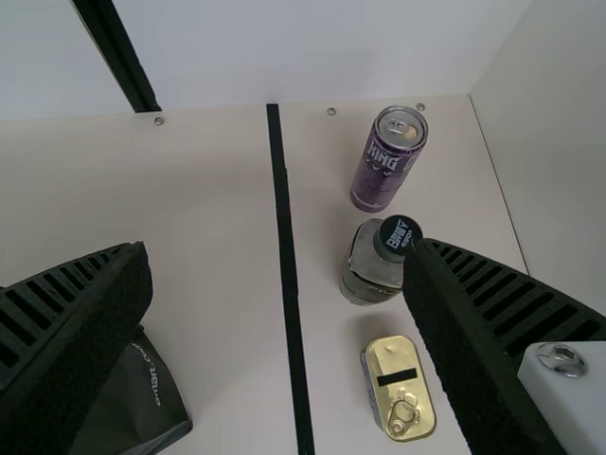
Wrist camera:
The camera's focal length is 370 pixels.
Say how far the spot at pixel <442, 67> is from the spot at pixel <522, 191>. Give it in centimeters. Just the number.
20.6
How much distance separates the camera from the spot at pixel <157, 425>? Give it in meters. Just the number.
0.364
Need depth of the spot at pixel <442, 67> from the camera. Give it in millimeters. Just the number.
528
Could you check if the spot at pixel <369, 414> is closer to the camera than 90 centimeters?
yes
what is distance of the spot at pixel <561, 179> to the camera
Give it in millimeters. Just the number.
418
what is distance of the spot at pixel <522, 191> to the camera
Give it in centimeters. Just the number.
48.4
